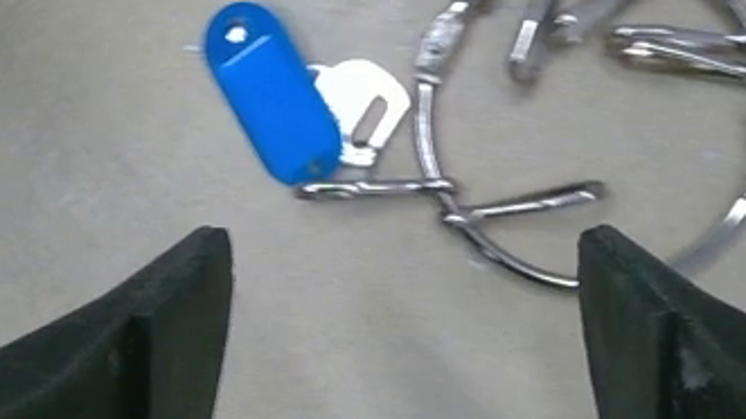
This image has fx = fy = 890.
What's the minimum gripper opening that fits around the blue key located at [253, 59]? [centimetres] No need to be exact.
2 centimetres
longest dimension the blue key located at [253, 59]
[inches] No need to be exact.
2 inches
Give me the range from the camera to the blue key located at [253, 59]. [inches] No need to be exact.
9 inches
